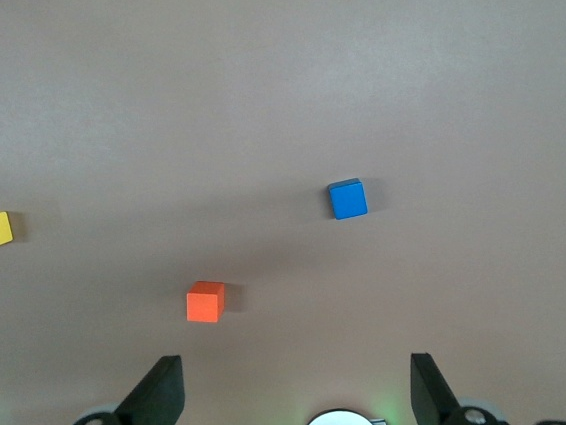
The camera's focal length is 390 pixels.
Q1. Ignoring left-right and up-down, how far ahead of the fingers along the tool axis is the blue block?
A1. 42.1 centimeters

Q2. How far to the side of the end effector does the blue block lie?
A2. 5.2 centimeters to the right

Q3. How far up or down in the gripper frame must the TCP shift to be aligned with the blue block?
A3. 5.0 centimeters up

